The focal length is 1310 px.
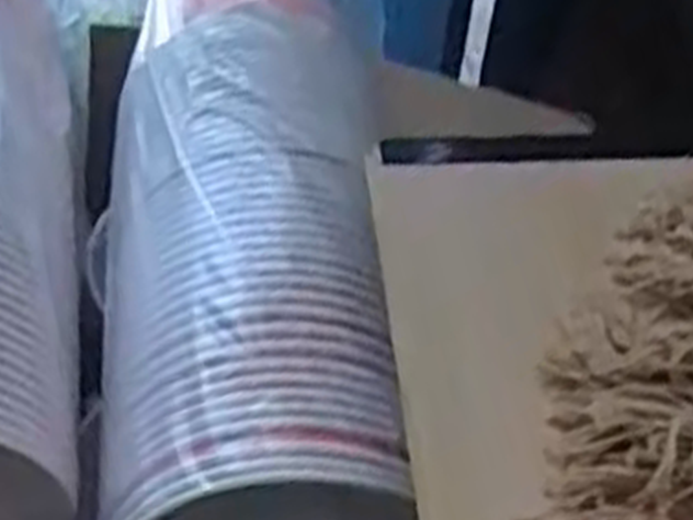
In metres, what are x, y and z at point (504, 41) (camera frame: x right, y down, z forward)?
(0.173, -0.240, 1.461)

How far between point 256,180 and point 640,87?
38.91 inches

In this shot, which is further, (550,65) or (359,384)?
(550,65)

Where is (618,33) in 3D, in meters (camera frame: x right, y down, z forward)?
(0.309, -0.257, 1.524)

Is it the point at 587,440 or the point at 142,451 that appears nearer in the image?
the point at 587,440

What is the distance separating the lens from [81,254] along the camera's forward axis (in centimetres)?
81.5

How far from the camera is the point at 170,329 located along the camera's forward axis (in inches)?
25.41

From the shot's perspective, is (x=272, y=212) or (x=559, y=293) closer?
(x=559, y=293)

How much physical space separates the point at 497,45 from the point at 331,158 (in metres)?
0.793

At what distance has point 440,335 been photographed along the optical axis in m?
0.592

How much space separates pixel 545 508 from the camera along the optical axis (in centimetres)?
51.5

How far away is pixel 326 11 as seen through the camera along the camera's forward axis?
0.799 metres

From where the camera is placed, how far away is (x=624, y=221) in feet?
2.087

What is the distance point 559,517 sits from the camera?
0.510 meters

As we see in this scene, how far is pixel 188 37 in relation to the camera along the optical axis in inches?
32.56

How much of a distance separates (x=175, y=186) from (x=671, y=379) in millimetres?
296

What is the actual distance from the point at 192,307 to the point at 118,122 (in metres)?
0.233

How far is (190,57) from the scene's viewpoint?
79.1 cm

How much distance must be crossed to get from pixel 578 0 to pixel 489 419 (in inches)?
39.58

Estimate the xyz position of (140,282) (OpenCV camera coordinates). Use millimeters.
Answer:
(-109, 12, 691)

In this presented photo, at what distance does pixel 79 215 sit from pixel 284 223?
0.184m

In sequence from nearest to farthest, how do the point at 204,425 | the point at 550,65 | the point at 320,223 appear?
the point at 204,425 → the point at 320,223 → the point at 550,65

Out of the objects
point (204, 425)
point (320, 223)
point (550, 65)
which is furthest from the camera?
point (550, 65)
